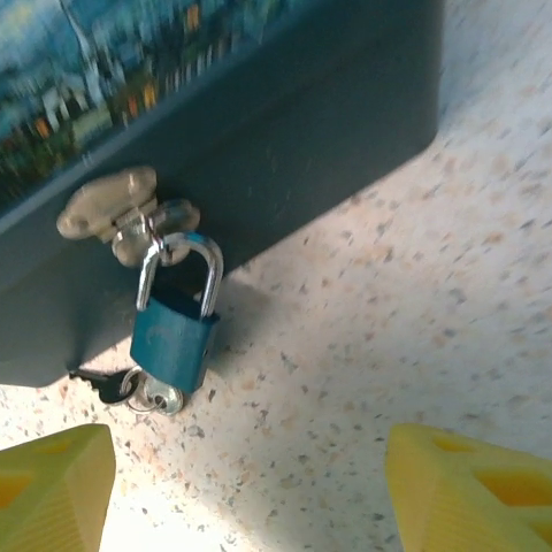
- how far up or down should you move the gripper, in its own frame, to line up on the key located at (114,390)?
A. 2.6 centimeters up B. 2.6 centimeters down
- B
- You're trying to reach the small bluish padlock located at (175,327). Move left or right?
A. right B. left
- B
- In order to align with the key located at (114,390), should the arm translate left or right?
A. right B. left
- B
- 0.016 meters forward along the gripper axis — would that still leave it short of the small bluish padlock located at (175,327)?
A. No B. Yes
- B
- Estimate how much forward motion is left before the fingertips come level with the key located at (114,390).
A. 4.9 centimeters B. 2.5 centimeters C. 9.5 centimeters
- A
